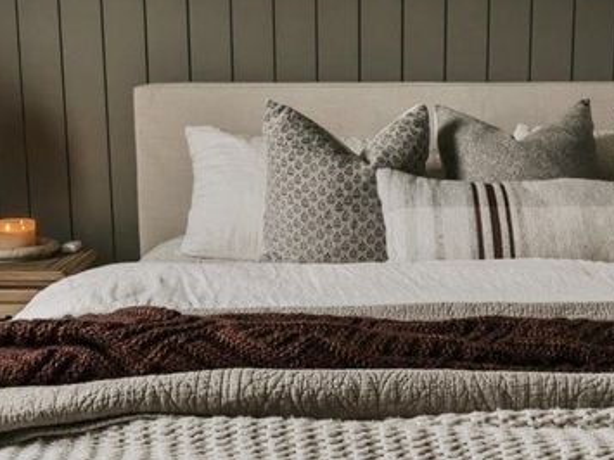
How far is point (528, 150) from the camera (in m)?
2.661
